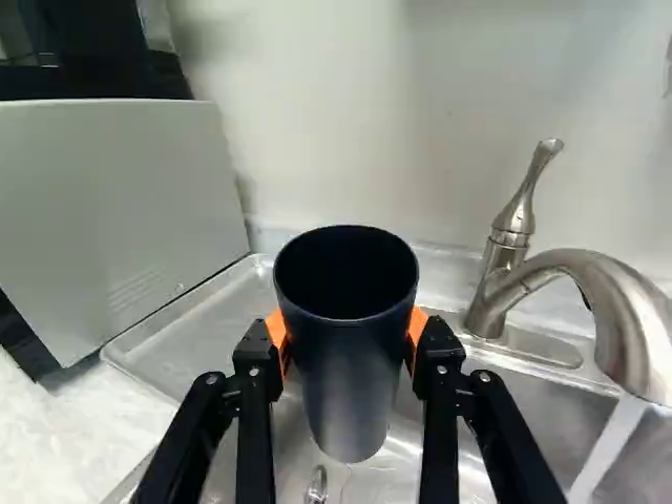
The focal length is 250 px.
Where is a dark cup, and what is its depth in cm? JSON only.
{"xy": [347, 278], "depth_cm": 18.1}
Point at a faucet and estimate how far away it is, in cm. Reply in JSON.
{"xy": [631, 310], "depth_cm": 14.3}
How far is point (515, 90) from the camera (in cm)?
32.4
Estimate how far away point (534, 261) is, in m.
0.244
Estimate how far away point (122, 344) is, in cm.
35.5
